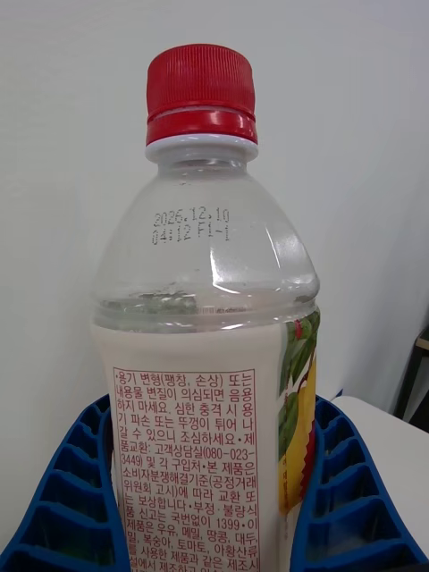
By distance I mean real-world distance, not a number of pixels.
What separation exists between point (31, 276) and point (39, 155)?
7.3 cm

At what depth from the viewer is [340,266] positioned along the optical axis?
1.773ft

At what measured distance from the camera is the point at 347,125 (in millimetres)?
426

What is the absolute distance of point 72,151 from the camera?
0.214 meters

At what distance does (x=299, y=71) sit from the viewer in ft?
1.100

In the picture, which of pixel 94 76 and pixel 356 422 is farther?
pixel 356 422

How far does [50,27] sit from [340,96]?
0.322m

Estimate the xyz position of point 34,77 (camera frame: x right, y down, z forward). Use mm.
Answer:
(-97, -114, 189)

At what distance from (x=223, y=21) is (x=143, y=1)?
0.067 m

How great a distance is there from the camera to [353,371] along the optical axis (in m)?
0.751

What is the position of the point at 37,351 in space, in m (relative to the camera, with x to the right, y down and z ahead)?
(-0.119, 0.043, 0.237)

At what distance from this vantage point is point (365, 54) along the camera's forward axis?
412 mm

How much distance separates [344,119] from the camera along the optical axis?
41.9 centimetres

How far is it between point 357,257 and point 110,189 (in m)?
0.456

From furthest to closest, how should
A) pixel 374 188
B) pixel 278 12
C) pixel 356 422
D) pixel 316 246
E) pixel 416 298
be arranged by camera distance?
1. pixel 416 298
2. pixel 356 422
3. pixel 374 188
4. pixel 316 246
5. pixel 278 12

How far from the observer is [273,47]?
30.1 cm

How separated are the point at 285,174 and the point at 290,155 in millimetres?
20

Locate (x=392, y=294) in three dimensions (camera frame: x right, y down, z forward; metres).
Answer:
(0.407, 0.015, 0.792)

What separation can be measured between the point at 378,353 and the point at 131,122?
0.819 m

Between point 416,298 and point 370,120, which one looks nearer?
point 370,120

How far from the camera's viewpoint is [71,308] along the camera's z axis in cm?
24.1

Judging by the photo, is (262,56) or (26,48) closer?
(26,48)

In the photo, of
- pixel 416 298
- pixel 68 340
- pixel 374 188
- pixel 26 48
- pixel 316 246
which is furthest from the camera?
pixel 416 298
